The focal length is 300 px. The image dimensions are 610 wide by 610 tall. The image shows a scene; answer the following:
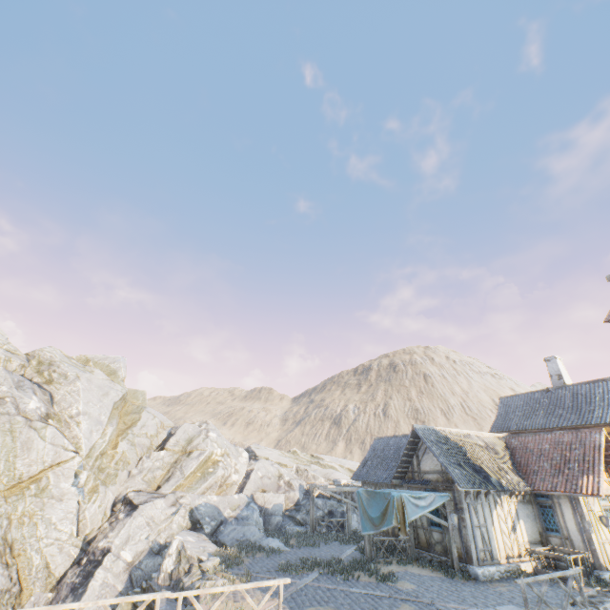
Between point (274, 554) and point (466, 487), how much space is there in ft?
34.0

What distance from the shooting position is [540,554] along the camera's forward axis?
1435cm

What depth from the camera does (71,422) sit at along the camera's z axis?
20.2 metres

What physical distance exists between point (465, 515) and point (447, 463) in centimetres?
220

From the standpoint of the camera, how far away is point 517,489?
15773mm

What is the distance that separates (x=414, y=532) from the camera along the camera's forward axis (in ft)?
54.9

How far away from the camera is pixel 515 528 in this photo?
1530 centimetres

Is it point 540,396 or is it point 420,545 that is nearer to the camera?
point 420,545

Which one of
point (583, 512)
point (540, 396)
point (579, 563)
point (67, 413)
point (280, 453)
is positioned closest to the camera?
point (579, 563)

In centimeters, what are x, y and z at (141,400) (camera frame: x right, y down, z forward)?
(-1715, 1005, 3200)

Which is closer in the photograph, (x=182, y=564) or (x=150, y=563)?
(x=182, y=564)

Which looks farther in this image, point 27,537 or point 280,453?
point 280,453

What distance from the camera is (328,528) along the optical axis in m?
22.1

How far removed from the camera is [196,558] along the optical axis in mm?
13688

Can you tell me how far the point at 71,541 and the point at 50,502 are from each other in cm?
242

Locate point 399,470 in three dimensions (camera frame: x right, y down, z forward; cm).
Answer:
(566, 988, 1822)

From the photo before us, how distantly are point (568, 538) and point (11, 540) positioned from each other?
27.1m

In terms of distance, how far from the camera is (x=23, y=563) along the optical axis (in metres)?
14.9

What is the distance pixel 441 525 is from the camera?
15.4 meters

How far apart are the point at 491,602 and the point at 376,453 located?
12.5 metres

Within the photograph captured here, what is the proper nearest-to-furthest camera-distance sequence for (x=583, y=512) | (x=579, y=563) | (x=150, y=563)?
1. (x=579, y=563)
2. (x=583, y=512)
3. (x=150, y=563)

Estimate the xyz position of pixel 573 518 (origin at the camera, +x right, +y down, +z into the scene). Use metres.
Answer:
(13.01, 10.33, 14.79)

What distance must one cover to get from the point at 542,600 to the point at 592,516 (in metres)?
8.42
